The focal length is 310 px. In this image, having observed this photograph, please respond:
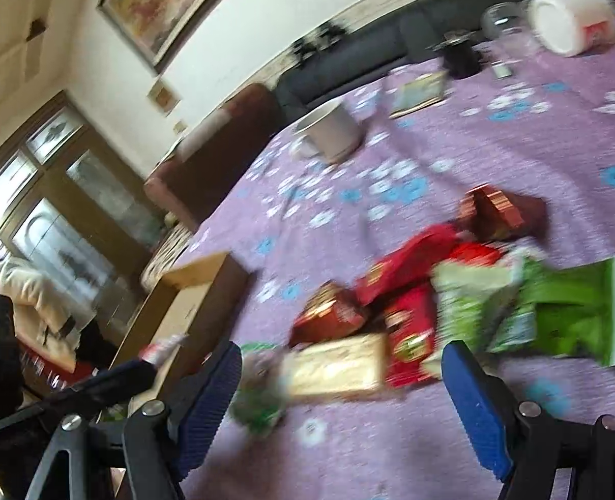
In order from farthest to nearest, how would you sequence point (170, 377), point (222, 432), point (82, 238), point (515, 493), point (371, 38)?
point (82, 238), point (371, 38), point (170, 377), point (222, 432), point (515, 493)

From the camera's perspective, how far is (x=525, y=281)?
0.365ft

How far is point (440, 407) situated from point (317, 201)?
10.36 inches

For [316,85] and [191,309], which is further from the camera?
[316,85]

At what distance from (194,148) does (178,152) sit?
87 mm

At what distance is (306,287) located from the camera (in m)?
0.261

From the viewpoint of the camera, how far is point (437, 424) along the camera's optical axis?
12.1cm

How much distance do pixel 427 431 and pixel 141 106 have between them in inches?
123.53

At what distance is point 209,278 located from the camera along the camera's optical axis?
1.273 feet

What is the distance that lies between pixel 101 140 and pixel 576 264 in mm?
3845

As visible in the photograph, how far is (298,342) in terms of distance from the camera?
0.678ft

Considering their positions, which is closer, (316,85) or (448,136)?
(448,136)

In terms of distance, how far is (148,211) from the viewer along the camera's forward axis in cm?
317.5

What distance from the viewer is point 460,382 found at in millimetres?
87

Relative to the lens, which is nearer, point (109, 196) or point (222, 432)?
point (222, 432)

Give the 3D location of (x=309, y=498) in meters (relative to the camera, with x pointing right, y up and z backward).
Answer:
(-0.003, -0.134, -0.131)

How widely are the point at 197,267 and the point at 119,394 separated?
0.261m

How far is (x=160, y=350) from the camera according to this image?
0.178 metres

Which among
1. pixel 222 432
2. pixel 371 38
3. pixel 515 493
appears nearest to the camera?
pixel 515 493

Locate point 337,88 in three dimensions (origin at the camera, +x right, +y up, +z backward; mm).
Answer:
(130, 806, -1413)

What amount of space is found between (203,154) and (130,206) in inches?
82.51

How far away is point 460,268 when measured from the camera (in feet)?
0.430

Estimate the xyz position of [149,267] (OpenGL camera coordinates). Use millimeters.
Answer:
(-1484, -145, -2672)
